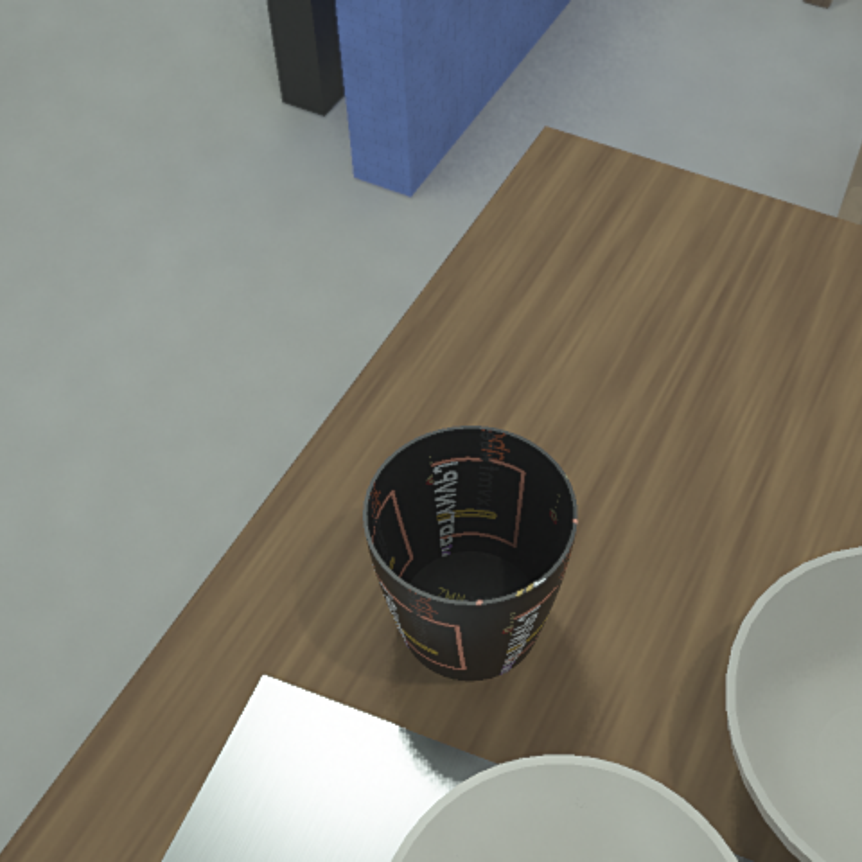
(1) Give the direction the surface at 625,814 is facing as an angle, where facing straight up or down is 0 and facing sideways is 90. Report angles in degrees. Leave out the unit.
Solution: 49
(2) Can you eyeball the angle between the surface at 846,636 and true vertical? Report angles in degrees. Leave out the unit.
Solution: 41
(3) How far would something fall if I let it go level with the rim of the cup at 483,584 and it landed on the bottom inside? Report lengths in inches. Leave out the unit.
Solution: 3
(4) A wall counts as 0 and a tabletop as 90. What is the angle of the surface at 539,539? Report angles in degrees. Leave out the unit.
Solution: 8
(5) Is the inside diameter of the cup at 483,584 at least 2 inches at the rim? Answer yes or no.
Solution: yes
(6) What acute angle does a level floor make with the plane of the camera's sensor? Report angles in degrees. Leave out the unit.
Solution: 38
